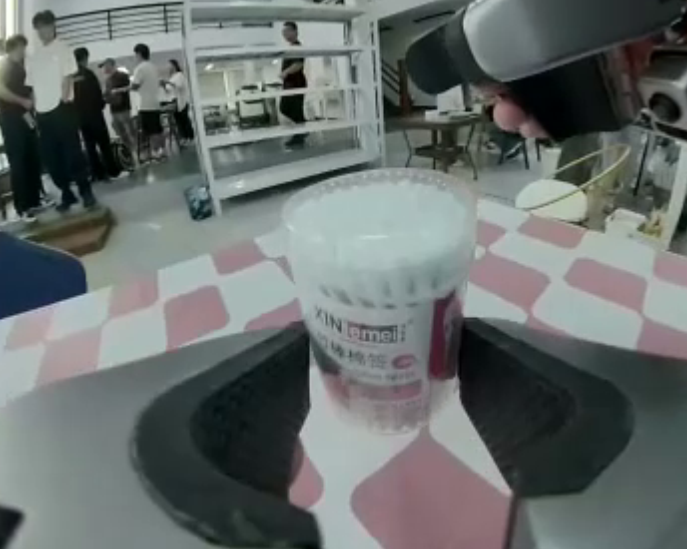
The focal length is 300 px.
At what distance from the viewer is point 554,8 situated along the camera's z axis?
0.146ft

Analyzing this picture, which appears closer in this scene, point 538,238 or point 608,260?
point 608,260

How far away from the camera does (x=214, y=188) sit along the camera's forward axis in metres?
2.600

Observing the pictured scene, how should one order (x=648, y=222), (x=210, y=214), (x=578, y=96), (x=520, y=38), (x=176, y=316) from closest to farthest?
1. (x=520, y=38)
2. (x=578, y=96)
3. (x=176, y=316)
4. (x=648, y=222)
5. (x=210, y=214)

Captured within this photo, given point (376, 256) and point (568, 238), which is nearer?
point (376, 256)

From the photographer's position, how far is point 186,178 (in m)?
3.655

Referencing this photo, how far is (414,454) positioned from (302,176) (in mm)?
3108

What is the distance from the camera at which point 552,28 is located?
0.048 meters

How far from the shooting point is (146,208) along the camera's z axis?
2972 millimetres

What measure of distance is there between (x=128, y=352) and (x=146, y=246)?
2.518 meters

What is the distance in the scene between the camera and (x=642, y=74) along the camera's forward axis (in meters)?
0.079

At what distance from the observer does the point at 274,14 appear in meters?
2.316

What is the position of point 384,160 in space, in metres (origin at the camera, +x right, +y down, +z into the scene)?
(0.530, -1.496, 3.770)

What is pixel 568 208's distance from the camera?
102.9 cm

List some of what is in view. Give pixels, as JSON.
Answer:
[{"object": "cotton swab container", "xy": [380, 294]}]

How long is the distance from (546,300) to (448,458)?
17.5 centimetres

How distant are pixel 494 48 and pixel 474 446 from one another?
212 mm

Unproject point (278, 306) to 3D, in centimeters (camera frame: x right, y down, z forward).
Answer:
(-6.5, 3.3, 31.6)
